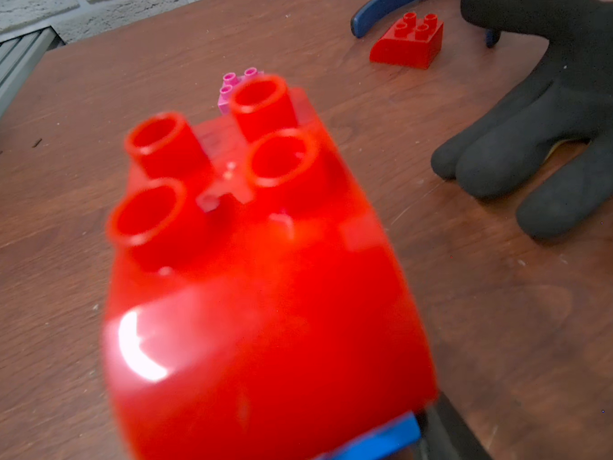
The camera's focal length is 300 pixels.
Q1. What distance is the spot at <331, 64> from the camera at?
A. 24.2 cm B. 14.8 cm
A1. A

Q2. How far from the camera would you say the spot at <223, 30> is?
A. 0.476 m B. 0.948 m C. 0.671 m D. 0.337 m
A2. D

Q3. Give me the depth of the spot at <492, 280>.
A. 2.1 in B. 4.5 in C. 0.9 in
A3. B

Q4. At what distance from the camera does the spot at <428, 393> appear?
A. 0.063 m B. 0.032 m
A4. A

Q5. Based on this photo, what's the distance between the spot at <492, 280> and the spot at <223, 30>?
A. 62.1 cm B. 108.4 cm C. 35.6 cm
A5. C

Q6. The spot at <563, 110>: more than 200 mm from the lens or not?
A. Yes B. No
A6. B

